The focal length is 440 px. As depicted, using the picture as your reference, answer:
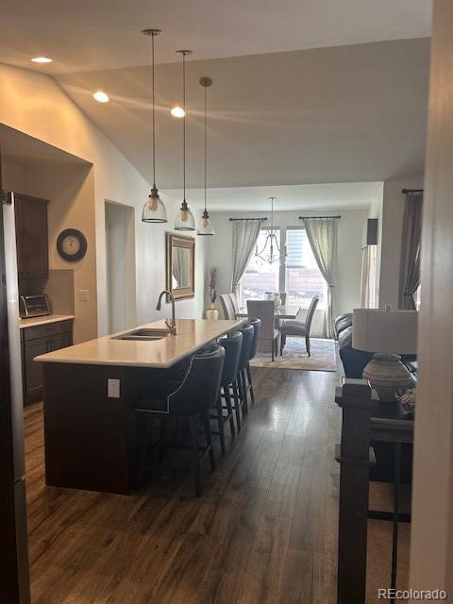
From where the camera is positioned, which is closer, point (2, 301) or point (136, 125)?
point (2, 301)

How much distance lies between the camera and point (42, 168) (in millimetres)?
5441

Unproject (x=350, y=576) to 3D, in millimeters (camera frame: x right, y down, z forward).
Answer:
(444, 982, 1581)

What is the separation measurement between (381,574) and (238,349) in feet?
6.06

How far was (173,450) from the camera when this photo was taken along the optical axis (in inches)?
140

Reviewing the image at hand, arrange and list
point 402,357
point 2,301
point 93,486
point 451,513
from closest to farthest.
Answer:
point 451,513 < point 2,301 < point 93,486 < point 402,357

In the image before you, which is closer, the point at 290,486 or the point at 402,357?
the point at 290,486

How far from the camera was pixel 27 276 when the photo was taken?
519 centimetres

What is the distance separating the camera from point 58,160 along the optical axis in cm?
519

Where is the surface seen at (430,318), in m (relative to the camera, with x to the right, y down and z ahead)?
(0.41, 0.03, 0.89)

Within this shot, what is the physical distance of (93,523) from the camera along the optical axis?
2520mm

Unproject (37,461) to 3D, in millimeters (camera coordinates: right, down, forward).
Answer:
(-1445, 1215, 3373)

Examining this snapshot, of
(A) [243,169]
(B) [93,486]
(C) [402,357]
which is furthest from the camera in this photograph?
(A) [243,169]

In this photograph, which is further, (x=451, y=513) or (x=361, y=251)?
(x=361, y=251)

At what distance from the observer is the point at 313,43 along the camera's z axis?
337 centimetres

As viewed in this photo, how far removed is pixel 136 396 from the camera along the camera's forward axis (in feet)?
9.73

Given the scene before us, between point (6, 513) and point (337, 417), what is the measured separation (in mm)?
3388

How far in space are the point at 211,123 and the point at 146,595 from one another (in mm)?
4691

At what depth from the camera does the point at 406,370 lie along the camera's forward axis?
2.85 metres

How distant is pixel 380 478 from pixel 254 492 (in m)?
0.91

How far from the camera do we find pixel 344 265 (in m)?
9.81

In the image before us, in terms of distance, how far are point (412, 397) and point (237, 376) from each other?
6.42ft

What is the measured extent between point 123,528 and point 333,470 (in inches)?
60.9
